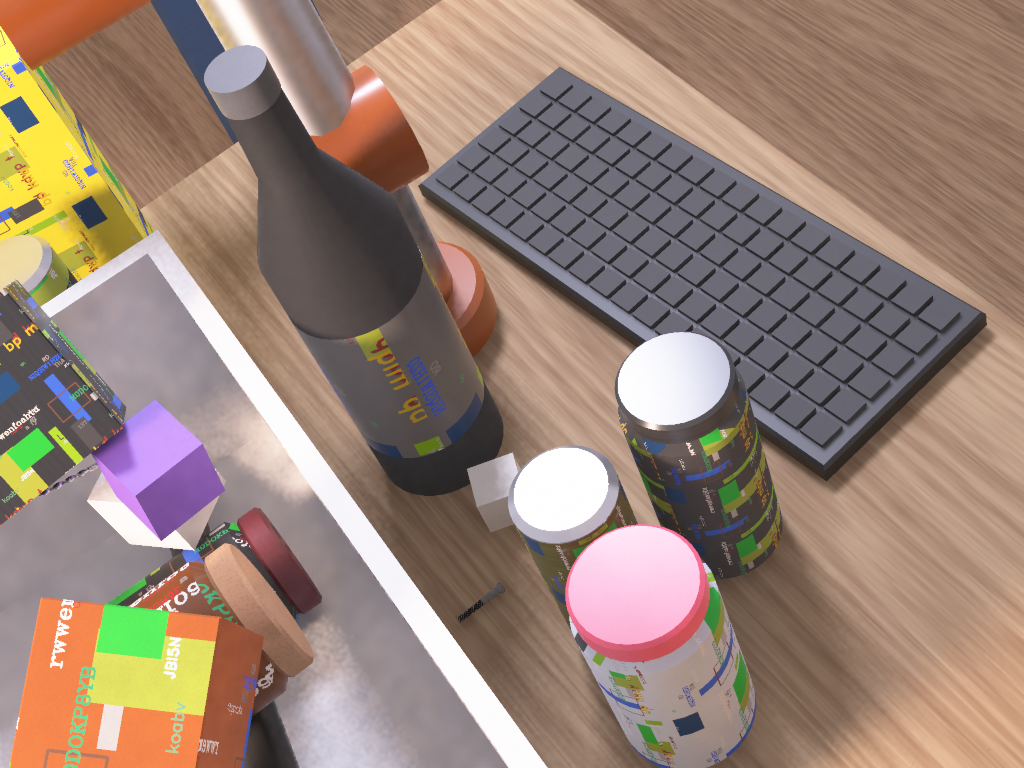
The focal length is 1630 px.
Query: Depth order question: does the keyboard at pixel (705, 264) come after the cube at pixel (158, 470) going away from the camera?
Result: Yes
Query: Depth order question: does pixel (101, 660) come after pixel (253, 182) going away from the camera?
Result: No
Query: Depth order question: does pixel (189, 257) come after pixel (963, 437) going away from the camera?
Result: Yes
